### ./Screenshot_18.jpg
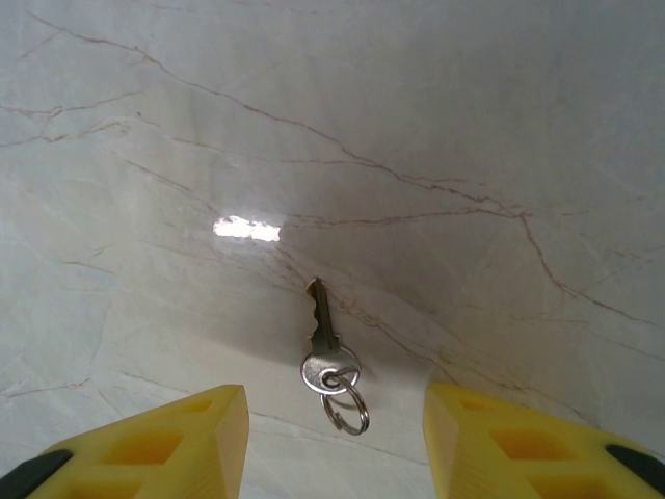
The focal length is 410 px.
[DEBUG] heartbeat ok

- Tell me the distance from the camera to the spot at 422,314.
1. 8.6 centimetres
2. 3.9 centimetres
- 1
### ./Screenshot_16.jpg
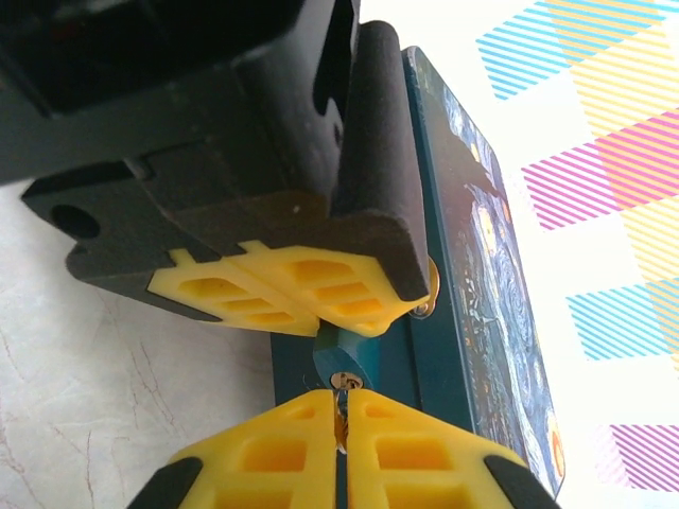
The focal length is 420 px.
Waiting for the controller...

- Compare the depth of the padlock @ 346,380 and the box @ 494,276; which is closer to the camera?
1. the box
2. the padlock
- 2
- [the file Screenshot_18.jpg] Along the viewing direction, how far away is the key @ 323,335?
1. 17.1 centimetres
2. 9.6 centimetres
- 2
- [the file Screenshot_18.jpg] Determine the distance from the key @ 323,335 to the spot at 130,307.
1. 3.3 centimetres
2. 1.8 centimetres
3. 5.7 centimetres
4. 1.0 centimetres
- 3
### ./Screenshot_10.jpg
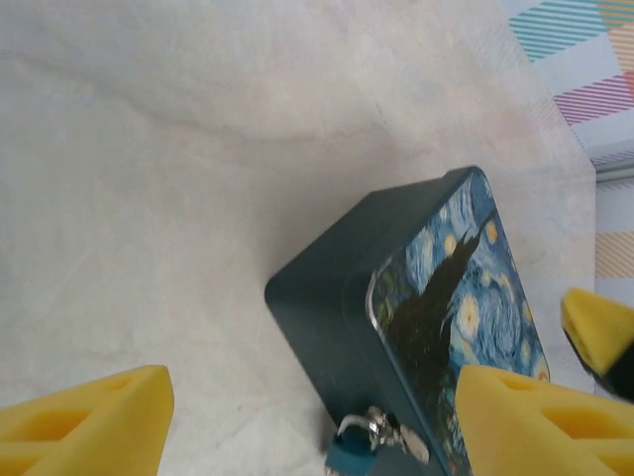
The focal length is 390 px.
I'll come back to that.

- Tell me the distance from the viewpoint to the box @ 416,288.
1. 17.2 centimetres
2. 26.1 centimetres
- 1
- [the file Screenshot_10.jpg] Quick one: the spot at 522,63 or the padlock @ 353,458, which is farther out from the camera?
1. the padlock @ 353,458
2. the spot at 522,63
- 2
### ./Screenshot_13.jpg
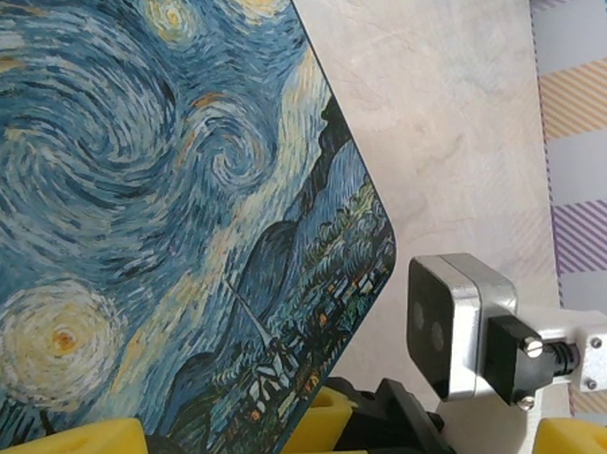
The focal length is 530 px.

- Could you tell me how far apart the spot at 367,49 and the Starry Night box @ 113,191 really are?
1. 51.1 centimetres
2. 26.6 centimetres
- 2
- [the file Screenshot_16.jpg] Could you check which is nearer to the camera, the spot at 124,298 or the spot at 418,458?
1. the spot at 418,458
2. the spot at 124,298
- 1
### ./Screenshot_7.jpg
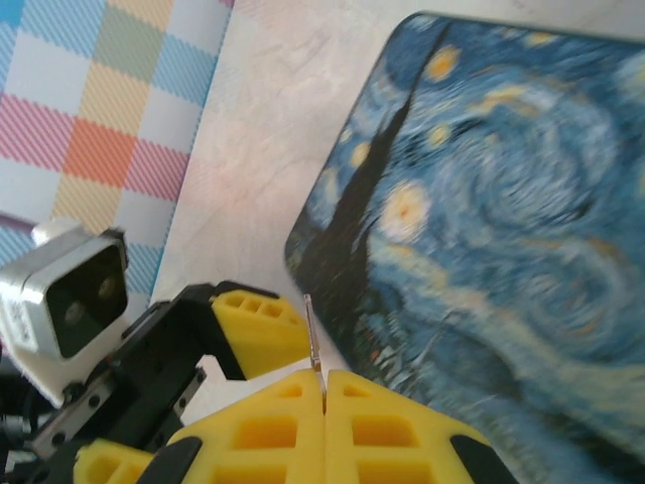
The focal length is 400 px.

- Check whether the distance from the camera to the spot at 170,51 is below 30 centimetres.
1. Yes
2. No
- 2
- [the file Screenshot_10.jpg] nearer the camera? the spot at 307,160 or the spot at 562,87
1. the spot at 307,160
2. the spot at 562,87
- 1
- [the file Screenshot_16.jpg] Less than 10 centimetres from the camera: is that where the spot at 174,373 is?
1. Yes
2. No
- 2
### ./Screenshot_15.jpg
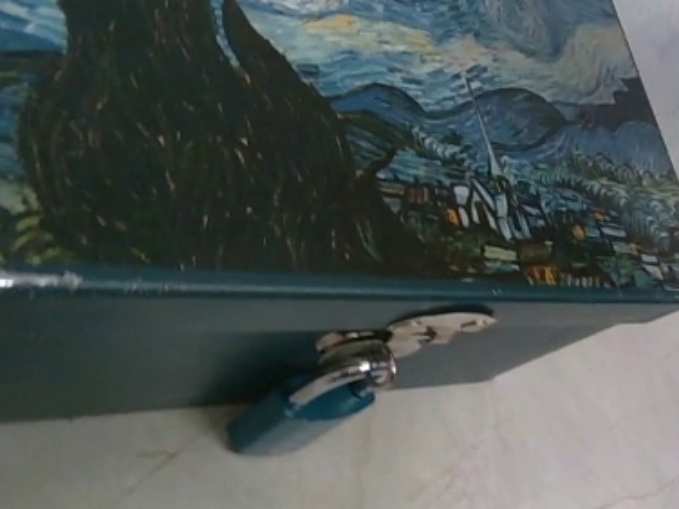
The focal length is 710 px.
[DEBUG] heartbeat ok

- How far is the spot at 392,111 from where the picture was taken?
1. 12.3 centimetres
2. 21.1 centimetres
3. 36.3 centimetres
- 1
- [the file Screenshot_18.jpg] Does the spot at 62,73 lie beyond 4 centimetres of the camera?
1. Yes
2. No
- 1
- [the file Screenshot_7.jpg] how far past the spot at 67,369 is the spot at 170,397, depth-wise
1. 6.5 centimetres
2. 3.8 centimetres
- 2
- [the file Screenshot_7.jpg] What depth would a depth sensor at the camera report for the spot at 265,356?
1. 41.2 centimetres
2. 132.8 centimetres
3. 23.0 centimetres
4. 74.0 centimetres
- 3
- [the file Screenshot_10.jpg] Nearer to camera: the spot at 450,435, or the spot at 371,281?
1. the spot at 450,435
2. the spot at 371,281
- 2
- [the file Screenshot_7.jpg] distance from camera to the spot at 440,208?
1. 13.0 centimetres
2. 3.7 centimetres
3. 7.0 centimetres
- 1
